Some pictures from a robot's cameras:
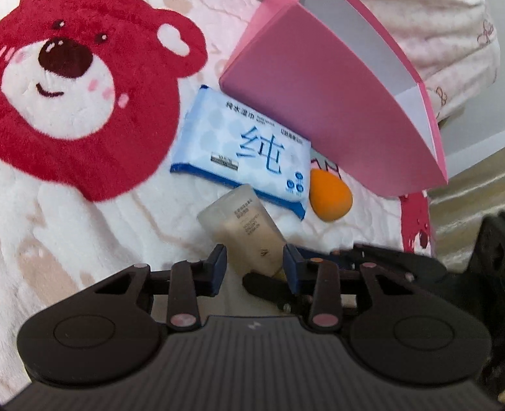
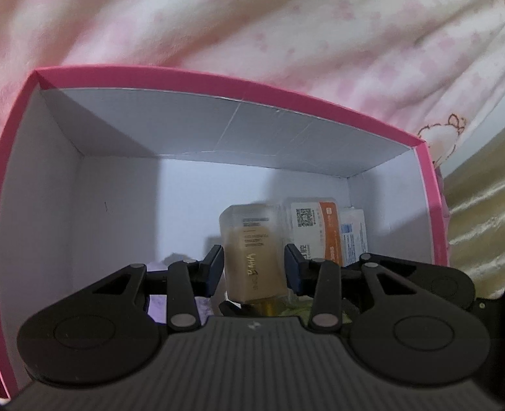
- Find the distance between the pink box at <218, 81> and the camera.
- 4.2 in or so.
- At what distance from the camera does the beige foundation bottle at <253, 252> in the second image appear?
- That's 5.6 in.
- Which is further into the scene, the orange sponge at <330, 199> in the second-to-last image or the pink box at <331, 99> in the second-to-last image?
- It would be the orange sponge.
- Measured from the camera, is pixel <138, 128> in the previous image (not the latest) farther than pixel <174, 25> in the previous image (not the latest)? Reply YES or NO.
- NO
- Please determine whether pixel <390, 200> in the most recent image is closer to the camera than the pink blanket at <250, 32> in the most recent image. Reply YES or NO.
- NO
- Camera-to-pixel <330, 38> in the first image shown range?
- Estimated at 4.9 in.
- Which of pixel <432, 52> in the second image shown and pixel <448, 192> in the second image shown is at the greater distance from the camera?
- Pixel <448, 192> in the second image shown lies farther out.
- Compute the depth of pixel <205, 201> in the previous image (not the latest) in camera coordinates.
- Roughly 6.7 in.
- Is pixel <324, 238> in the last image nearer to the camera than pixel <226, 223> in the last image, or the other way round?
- Pixel <226, 223> in the last image is closest.
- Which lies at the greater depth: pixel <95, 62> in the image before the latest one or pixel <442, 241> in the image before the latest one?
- The more distant is pixel <442, 241> in the image before the latest one.
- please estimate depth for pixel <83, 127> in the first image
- Depth: 5.0 in.
